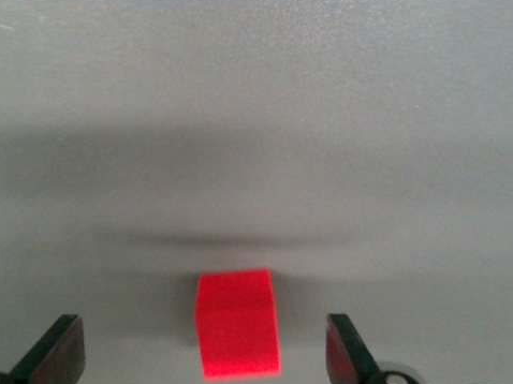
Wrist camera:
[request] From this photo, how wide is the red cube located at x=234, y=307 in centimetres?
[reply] about 3.4 cm
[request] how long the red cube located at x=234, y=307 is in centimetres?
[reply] about 4.9 cm
